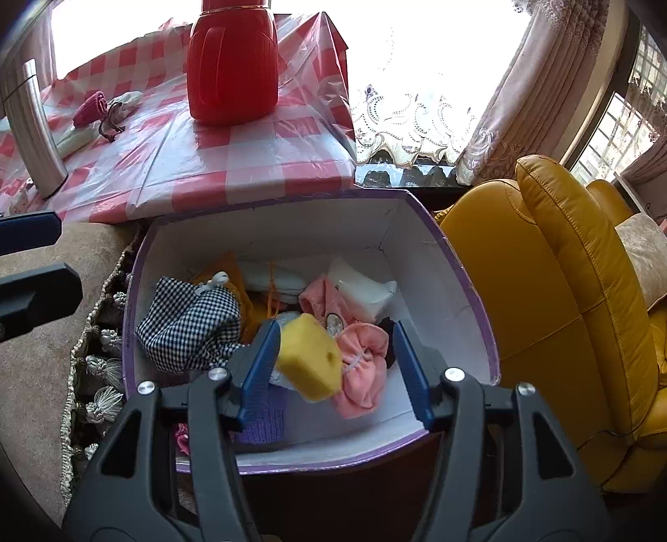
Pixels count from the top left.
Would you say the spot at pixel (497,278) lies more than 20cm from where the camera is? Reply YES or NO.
YES
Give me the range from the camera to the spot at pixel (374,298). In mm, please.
293mm
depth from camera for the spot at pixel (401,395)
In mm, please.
265mm
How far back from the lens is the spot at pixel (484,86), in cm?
75.2cm
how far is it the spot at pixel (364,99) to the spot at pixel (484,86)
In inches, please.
20.8in
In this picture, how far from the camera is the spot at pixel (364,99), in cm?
79.0cm
